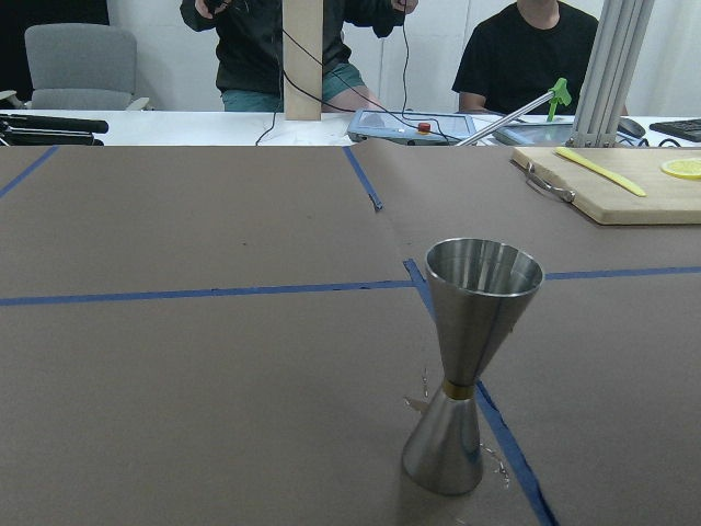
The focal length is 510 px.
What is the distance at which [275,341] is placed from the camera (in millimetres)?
347

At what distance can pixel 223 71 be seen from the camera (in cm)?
162.8

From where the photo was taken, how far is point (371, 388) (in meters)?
0.31

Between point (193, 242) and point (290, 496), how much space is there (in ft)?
0.94

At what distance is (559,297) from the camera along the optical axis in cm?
41.5

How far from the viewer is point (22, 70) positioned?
2.15 meters

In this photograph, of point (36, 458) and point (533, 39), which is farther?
point (533, 39)

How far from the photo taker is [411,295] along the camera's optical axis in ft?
1.34

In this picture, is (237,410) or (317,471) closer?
(317,471)

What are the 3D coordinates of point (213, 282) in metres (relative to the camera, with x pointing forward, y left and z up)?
(0.412, 0.112, -0.013)

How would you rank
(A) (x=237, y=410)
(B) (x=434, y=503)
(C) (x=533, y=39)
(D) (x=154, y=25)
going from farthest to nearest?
(D) (x=154, y=25) > (C) (x=533, y=39) > (A) (x=237, y=410) > (B) (x=434, y=503)

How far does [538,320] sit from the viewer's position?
1.261ft

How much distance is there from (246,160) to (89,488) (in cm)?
50.8

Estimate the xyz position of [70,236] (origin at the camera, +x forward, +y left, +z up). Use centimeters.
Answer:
(47.0, 25.9, 2.7)

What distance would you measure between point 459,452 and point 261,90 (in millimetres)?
1542

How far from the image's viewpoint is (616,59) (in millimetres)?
741

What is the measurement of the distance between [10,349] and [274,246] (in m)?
0.22

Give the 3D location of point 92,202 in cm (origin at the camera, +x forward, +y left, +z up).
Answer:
(54.0, 27.4, 6.8)

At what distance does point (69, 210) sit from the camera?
1.699 ft

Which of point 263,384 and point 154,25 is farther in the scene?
point 154,25

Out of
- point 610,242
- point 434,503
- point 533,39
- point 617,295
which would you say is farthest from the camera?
point 533,39

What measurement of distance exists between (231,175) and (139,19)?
2047 mm

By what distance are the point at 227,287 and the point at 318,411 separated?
152 mm
